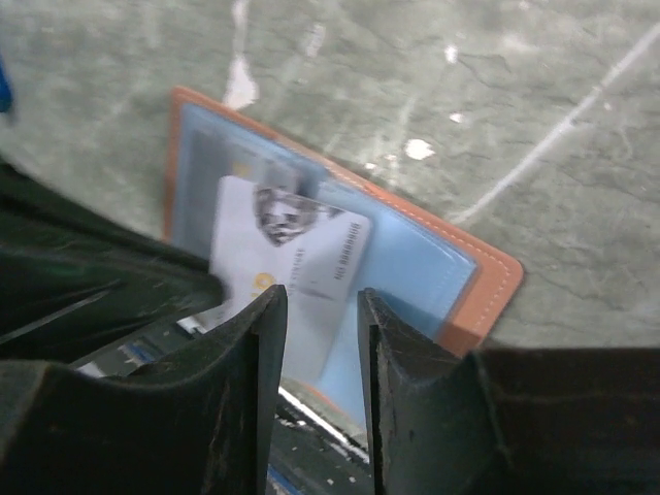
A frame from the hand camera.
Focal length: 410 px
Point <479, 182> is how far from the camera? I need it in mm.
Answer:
122 mm
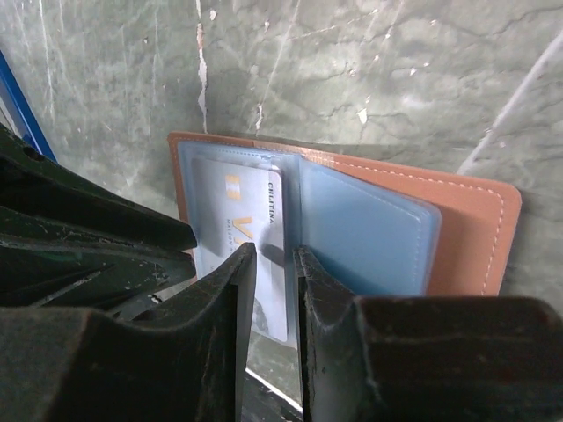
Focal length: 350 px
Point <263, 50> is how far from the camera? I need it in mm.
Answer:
136 mm
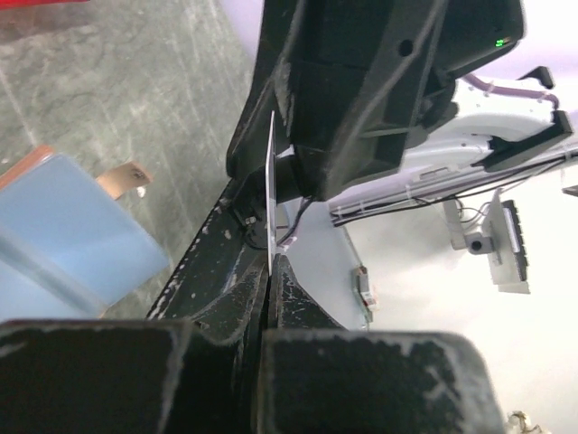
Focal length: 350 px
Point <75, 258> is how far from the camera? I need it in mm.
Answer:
224 mm
